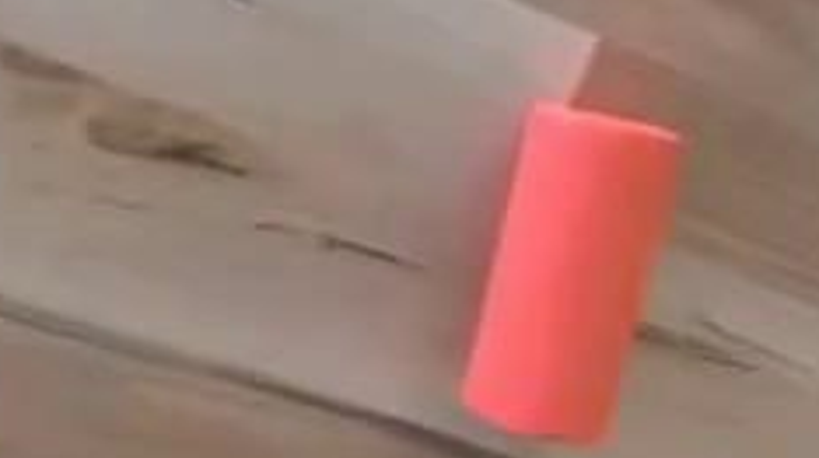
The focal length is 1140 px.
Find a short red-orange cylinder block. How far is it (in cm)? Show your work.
Position in the image: (593, 183)
Opposite edges: (534, 436), (611, 116)
Span in the image = √((611 − 534)² + (436 − 116)²) = 329 px
Physical span ≈ 6.1 cm
Distance = focal length × physical span / span in the image = 1140 × 6.1 / 329 = 21.1 cm
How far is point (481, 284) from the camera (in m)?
0.24
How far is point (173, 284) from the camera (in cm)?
23.2
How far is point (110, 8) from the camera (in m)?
0.21
